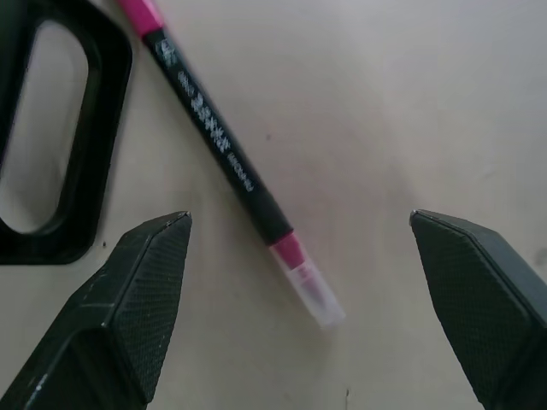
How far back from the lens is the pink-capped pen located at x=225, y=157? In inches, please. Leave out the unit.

4.3

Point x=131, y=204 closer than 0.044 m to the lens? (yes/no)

no

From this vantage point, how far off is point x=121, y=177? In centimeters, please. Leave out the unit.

10.9

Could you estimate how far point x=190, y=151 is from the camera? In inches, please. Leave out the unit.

4.5

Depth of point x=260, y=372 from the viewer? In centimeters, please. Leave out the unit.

10.5

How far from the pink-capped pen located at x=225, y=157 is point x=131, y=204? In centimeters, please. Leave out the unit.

3.4

